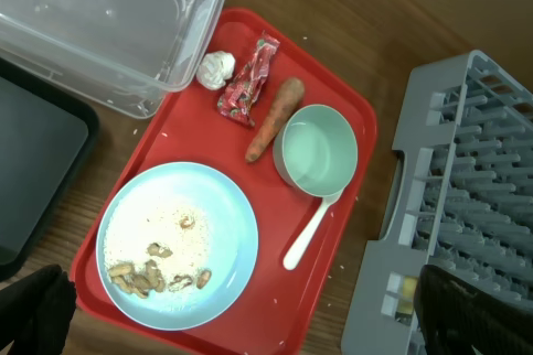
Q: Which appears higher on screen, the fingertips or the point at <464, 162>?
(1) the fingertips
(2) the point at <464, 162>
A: 2
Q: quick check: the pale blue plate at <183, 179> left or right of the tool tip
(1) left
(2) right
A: 1
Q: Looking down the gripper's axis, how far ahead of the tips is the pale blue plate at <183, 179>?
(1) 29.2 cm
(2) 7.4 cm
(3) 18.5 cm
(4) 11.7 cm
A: 1
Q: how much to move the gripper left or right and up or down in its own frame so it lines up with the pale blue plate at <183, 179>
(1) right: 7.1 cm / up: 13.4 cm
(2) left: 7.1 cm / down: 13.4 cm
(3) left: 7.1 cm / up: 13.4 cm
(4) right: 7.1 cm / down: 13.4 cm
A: 2
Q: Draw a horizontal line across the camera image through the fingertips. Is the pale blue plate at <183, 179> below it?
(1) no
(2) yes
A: 1
